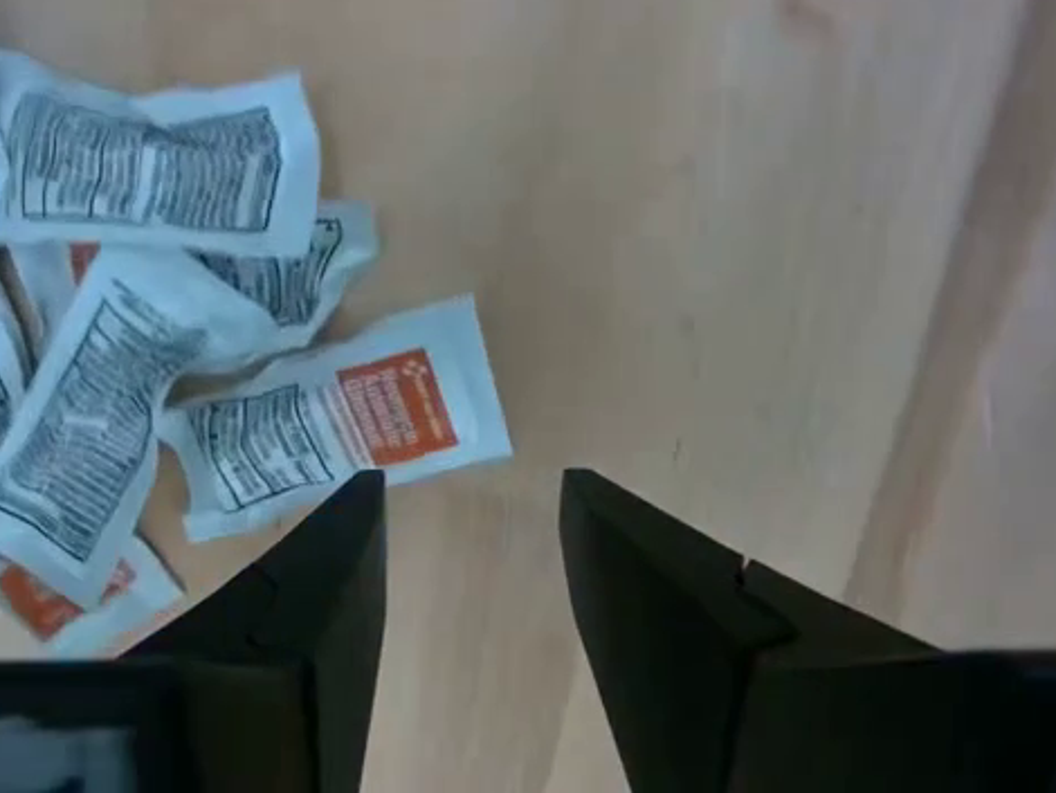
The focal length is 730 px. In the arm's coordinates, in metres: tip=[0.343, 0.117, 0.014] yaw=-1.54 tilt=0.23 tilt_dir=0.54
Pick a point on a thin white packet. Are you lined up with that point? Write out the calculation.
Thin white packet: pixel (383, 400)
Spot straight below the gripper: (494, 472)
Error right in the picture ≈ -0.019 m
Error up in the picture ≈ 0.014 m
Picture right, in the arm's axes = (cos(yaw), sin(yaw)) = (cos(-1.54), sin(-1.54)) = (0.031, -1.000)
Picture up, in the arm's axes = (-sin(yaw), cos(yaw)) = (1.000, 0.031)
Move = error right × picture right + error up × picture up = -0.019 × (0.031, -1.000) + 0.014 × (1.000, 0.031) = (0.013, 0.019) m
Goal = tip + move = (0.343, 0.117) + (0.013, 0.019) = (0.356, 0.136) m
Distance to move = √(0.013² + 0.019²) = 0.023 m
Lined up (within 0.02 m)? 0.023 ≥ 0.02, so no
